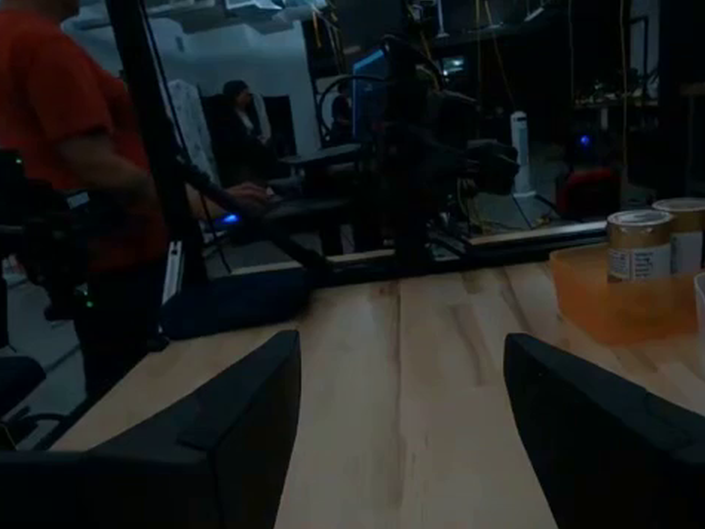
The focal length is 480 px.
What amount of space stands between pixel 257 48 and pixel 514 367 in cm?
492.3

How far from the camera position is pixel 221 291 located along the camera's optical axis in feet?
2.42

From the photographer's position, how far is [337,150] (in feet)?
4.10

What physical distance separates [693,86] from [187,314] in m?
3.42

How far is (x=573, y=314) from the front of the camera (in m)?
0.53

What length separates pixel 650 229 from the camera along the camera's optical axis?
46.5 cm

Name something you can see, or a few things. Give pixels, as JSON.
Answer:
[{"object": "person", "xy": [49, 132]}]

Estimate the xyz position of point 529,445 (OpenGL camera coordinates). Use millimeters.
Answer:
(35, -35, -93)

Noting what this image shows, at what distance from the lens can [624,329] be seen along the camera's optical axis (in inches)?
18.56

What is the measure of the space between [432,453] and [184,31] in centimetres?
491.5

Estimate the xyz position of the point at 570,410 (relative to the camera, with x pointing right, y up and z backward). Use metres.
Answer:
(0.036, -0.024, -0.078)

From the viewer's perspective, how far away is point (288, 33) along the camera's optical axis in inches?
177.47

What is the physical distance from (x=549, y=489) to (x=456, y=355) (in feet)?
1.41

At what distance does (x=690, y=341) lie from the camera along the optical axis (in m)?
0.45

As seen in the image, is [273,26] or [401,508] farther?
[273,26]

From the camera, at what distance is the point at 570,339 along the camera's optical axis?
0.50 metres

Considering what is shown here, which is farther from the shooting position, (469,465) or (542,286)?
(542,286)

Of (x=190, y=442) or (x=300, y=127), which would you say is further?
(x=300, y=127)
